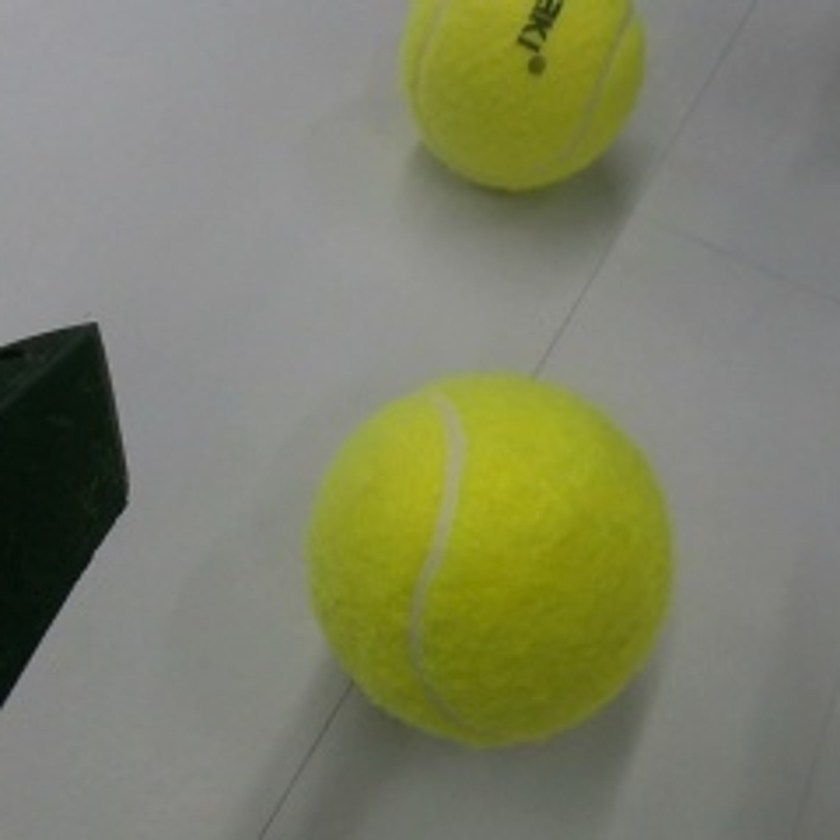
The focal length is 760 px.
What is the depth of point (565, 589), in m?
0.113
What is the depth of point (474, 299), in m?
0.212
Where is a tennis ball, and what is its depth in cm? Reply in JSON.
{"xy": [491, 568], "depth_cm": 11.1}
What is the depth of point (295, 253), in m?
0.217
